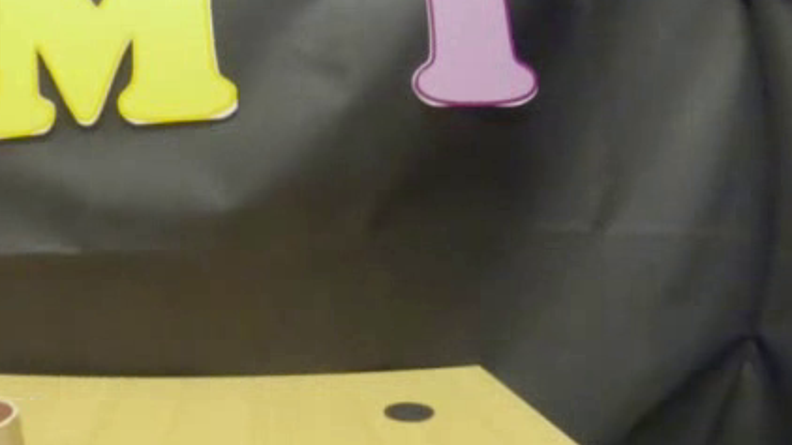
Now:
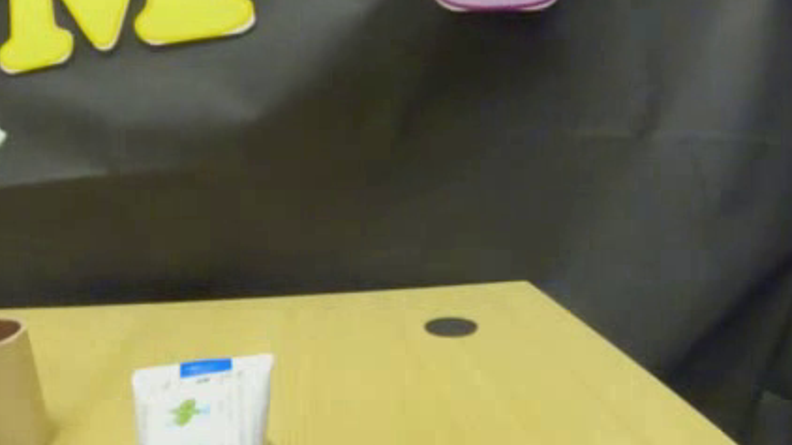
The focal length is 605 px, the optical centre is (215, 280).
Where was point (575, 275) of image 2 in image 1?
[526, 363]
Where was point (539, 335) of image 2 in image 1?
[491, 420]
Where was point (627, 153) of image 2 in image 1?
[585, 245]
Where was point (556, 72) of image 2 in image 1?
[523, 167]
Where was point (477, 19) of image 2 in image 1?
[455, 114]
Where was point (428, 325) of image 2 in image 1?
[388, 409]
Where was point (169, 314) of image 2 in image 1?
[139, 390]
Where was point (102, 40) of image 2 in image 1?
[84, 114]
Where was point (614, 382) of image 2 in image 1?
out of view
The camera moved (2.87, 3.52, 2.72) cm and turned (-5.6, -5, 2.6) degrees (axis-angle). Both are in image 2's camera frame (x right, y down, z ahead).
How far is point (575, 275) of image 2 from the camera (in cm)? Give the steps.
In image 1: (526, 363)
Lens distortion: too large to triangulate
Estimated depth ≈ 62.4 cm
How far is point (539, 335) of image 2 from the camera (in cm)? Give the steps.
In image 1: (491, 420)
Lens distortion: too large to triangulate
Estimated depth ≈ 50.5 cm
